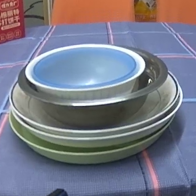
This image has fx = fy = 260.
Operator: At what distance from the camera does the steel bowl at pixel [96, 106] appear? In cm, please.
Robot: 18.7 cm
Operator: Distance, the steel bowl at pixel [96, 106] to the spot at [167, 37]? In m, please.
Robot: 0.420 m
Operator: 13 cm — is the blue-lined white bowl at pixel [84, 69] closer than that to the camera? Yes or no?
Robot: No
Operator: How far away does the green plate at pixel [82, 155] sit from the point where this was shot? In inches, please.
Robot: 7.8 in
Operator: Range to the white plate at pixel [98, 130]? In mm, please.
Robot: 193 mm
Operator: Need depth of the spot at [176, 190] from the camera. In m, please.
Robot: 0.184 m
